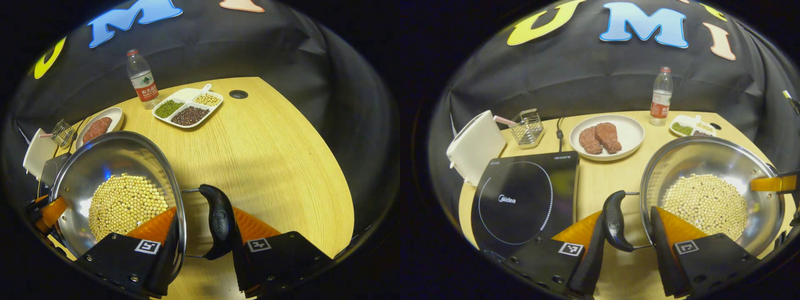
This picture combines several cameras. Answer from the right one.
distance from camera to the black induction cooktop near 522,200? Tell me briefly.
The z-distance from the camera to the black induction cooktop near 522,200 is 7.9 in.
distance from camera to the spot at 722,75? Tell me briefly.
The z-distance from the camera to the spot at 722,75 is 12.8 in.
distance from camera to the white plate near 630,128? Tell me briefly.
The z-distance from the camera to the white plate near 630,128 is 16.3 in.
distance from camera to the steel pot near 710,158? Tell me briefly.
The z-distance from the camera to the steel pot near 710,158 is 8.0 in.
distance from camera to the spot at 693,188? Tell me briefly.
The z-distance from the camera to the spot at 693,188 is 7.6 in.
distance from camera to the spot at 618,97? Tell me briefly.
The z-distance from the camera to the spot at 618,97 is 20.0 in.
